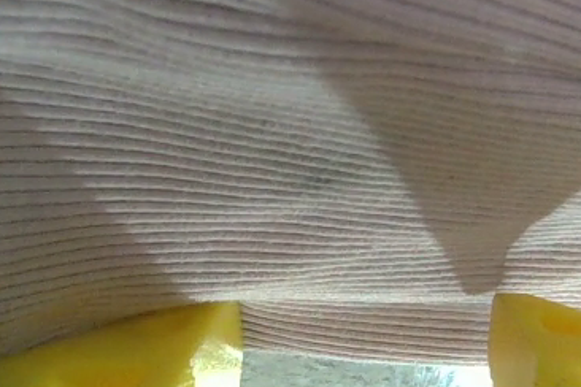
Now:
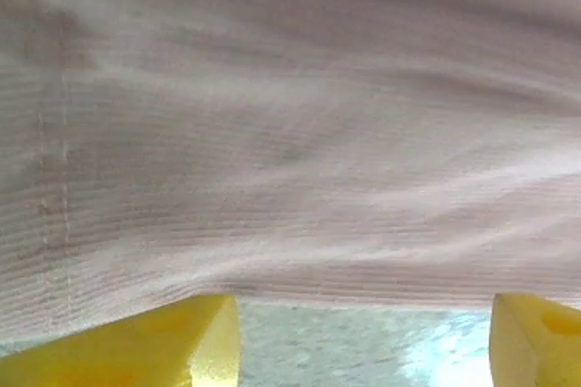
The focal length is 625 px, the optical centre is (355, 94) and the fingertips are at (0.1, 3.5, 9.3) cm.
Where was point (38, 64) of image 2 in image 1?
out of view
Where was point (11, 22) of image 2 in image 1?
out of view
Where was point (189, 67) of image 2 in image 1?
[161, 49]
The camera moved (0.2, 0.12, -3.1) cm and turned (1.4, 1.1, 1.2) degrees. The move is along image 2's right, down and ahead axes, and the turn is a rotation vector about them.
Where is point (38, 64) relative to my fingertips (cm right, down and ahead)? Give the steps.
In image 1: out of view, so can't triangulate
Depth ≈ 8.8 cm
Right of the camera = (x - centre x) * depth / focal length = (38 - 355) * 8.8 / 625 = -4.5 cm
Down from the camera = (y - centre y) * depth / focal length = (64 - 94) * 8.8 / 625 = -0.4 cm
Offset = (right, down, depth) - fingertips = (-4.5, -0.4, 8.8) - (0.1, 3.5, 9.3) = (-4.6, -3.9, -0.5) cm
Between the fingers? no
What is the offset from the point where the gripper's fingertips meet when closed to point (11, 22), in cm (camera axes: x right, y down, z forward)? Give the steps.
In image 1: out of view, so can't triangulate
Depth ≈ 8.3 cm
Right of the camera = (x - centre x) * depth / focal length = (11 - 355) * 8.3 / 625 = -4.6 cm
Down from the camera = (y - centre y) * depth / focal length = (22 - 94) * 8.3 / 625 = -1.0 cm
Offset = (right, down, depth) - fingertips = (-4.6, -1.0, 8.3) - (0.1, 3.5, 9.3) = (-4.7, -4.5, -1.0) cm
Between the fingers? no
